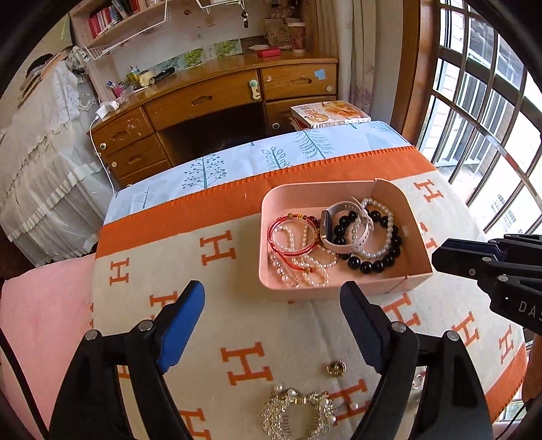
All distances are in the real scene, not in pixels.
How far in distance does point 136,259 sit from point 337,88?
0.963m

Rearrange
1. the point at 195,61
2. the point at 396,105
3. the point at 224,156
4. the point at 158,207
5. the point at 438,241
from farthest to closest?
the point at 195,61, the point at 396,105, the point at 224,156, the point at 158,207, the point at 438,241

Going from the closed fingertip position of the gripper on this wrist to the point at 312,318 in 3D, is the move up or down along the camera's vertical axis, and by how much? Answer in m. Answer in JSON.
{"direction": "down", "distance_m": 0.059}

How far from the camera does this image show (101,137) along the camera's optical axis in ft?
2.167

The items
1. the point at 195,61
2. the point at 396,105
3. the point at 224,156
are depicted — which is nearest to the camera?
the point at 224,156

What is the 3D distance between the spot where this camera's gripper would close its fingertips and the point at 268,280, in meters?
0.098

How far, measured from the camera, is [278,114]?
82.2 centimetres

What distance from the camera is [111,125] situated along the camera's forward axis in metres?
0.641

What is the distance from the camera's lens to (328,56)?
2.117 feet

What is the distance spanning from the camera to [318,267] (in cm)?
22.4

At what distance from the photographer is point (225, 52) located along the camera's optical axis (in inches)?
35.23

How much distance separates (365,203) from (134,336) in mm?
270

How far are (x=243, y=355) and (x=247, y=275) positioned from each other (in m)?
0.093

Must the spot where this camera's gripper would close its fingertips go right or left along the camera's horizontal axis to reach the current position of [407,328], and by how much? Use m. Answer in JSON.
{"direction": "right", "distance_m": 0.058}

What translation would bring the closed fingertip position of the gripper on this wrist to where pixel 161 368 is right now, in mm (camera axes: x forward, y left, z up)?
(-75, 39, -15)

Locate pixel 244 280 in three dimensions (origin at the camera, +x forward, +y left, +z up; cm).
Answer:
(23.6, 3.0, -5.8)

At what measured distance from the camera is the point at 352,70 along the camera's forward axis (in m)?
0.658

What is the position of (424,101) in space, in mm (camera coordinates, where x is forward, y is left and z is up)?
(515, -592, 494)

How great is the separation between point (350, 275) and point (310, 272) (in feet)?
0.150

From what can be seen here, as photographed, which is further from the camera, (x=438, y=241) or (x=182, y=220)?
(x=182, y=220)

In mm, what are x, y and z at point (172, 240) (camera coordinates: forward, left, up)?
(280, 141, -16)

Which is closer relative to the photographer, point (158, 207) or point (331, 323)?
point (331, 323)

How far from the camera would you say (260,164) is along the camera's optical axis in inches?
13.69

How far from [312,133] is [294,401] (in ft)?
1.440

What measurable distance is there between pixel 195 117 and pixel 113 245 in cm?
69.1

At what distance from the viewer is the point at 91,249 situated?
1036mm

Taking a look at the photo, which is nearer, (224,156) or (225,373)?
(225,373)
